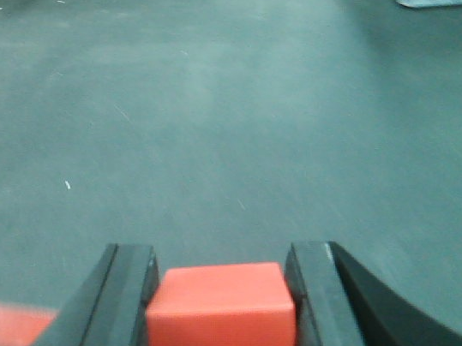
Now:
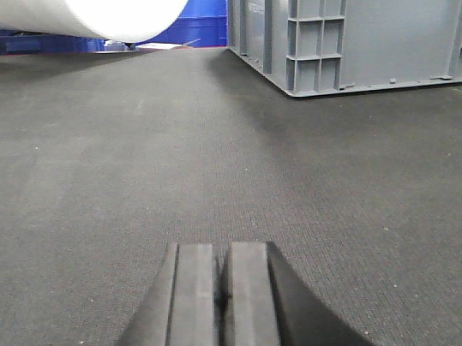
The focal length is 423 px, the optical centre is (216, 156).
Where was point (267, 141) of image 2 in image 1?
[375, 59]
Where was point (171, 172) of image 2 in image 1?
[292, 85]
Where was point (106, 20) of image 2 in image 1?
out of view
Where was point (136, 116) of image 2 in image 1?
[258, 21]
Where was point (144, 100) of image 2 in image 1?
[264, 2]
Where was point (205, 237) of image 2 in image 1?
[318, 148]
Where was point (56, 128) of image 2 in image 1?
[194, 32]
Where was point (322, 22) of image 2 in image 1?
out of view
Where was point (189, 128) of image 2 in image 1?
[305, 38]
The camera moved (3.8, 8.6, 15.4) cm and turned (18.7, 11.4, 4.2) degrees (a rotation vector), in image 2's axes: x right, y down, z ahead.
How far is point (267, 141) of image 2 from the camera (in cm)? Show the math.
In image 1: (375, 59)
Lens distortion: small
Corrected for the turn = (375, 59) rotated by (-18.7, -11.4, -4.2) degrees = (280, 193)
Shift in y = 193 - 141 = 52 px
Pixels from centre = 193 - 156 = 37 px
Depth = (focal length × move down - pixels from centre × move ahead) / shift = (423 × 8.6 - 37 × 15.4) / 52 = (3637.8 - 569.8) / 52 = 3068 / 52 = 59.0 cm
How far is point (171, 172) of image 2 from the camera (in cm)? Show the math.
In image 1: (292, 85)
Lens distortion: small
Corrected for the turn = (292, 85) rotated by (-18.7, -11.4, -4.2) degrees = (206, 222)
Shift in y = 222 - 172 = 50 px
Pixels from centre = 222 - 156 = 66 px
Depth = (focal length × move down - pixels from centre × move ahead) / shift = (423 × 8.6 - 66 × 15.4) / 50 = (3637.8 - 1016.4) / 50 = 2621.4 / 50 = 52.4 cm
